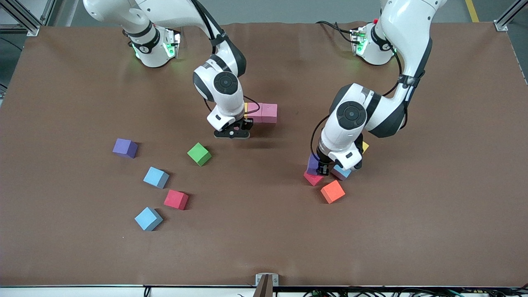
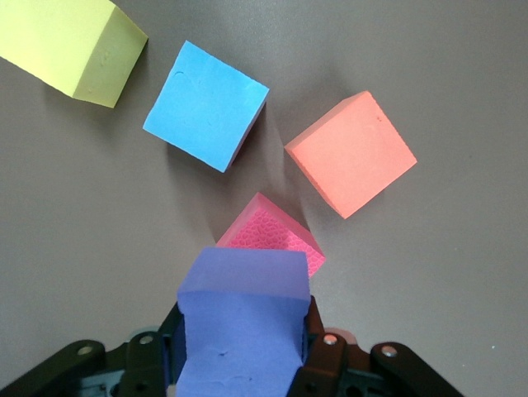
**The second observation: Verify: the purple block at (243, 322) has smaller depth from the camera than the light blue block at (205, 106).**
Yes

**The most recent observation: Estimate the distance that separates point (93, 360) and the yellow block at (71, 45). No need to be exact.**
About 18cm

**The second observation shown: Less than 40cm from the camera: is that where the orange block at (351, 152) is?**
Yes

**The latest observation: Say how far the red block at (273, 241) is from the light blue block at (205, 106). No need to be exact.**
About 10cm

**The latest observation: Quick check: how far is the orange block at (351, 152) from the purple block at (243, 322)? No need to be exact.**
About 13cm

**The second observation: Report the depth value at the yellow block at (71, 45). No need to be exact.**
About 19cm

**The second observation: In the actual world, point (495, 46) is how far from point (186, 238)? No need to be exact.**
About 30cm

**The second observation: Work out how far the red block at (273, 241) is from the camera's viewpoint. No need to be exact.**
About 22cm

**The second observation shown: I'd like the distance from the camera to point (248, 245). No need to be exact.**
About 22cm

